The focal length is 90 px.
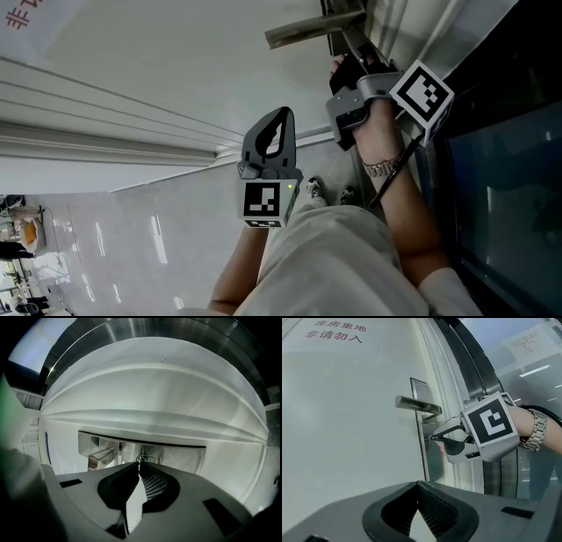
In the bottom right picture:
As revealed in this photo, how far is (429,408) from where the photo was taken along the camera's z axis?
0.711ft

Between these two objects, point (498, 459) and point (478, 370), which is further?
point (478, 370)

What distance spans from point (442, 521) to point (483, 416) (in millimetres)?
119

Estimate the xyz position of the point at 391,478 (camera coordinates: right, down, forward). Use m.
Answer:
(-0.067, 0.106, 0.187)

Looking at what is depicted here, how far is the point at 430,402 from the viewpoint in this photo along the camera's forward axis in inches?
12.22

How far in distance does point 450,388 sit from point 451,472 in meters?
0.30

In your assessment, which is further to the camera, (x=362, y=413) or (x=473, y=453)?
(x=362, y=413)

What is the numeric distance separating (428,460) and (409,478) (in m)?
0.07

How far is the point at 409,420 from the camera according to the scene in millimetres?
254

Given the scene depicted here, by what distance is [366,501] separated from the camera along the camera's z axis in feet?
0.19

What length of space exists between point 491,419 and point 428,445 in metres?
0.18

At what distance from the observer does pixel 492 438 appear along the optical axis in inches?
4.04

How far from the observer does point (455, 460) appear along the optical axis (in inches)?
6.01

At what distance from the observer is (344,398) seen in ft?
0.52

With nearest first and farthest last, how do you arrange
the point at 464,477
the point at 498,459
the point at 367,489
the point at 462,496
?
the point at 462,496
the point at 498,459
the point at 367,489
the point at 464,477

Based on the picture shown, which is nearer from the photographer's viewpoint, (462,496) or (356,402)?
(462,496)

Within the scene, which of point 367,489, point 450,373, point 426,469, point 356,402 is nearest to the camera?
point 367,489

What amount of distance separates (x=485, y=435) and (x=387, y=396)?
0.731ft

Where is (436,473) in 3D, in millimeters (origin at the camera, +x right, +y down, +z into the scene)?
(44, 128, 266)

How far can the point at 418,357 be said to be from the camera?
34.3cm

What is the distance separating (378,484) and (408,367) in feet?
1.18

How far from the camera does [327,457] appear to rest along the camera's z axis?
0.395 ft

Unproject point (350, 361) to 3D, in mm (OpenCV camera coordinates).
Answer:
(-176, -177, 174)
